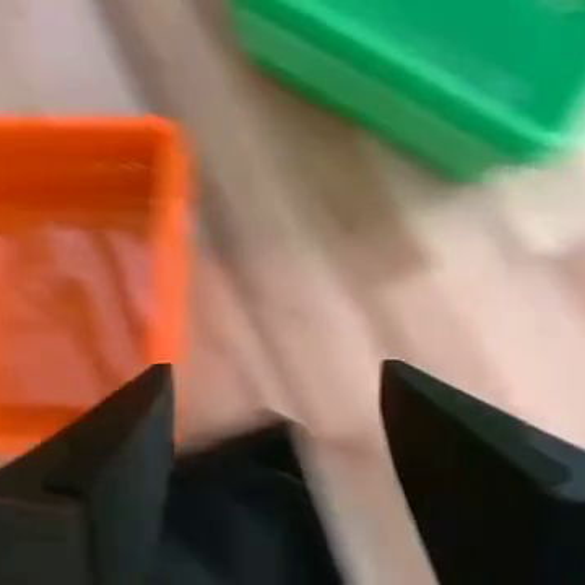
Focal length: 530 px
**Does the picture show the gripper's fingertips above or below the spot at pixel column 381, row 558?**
above

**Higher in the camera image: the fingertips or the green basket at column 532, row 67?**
the green basket at column 532, row 67

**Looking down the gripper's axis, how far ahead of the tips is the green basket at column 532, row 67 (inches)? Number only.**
7.0

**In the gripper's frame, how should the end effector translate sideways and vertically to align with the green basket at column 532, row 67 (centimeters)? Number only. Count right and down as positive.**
(13.3, -6.9)

